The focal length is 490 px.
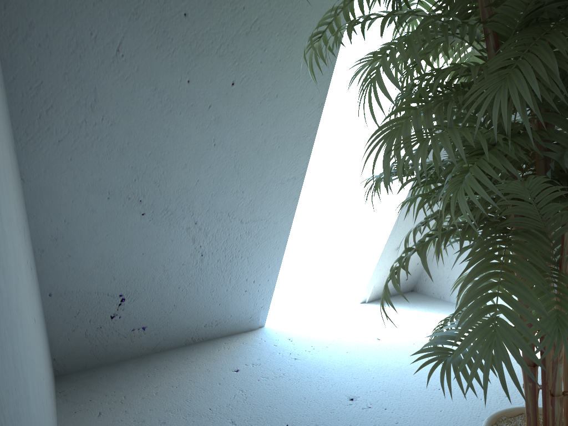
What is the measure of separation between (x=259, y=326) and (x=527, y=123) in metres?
2.22

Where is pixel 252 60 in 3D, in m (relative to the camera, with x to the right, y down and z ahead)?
(-0.11, -0.53, 1.72)

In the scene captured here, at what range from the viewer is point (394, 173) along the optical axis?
51.1 inches

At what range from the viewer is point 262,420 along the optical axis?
1.82 metres

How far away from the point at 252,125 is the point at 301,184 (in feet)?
1.43

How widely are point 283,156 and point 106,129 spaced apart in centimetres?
72

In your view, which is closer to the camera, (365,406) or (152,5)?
(152,5)

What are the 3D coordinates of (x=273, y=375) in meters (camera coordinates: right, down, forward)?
(-0.05, 0.73, 2.19)

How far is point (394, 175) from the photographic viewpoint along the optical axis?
1282 mm

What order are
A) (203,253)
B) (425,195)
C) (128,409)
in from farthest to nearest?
1. (203,253)
2. (128,409)
3. (425,195)

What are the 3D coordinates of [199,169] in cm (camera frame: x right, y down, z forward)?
(-33, -17, 194)

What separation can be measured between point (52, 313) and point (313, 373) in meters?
1.16

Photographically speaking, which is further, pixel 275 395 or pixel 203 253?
pixel 203 253

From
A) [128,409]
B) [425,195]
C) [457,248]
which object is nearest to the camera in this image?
[425,195]

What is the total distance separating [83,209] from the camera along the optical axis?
1.84 metres

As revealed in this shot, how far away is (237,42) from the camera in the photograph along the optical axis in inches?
65.1

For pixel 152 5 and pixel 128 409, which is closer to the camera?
pixel 152 5

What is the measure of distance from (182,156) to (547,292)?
4.44 feet

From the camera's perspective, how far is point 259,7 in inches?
63.3

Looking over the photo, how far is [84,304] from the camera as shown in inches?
85.0

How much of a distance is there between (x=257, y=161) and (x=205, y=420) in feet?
3.37

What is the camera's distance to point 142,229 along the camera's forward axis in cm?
202

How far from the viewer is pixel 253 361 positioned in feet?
7.77
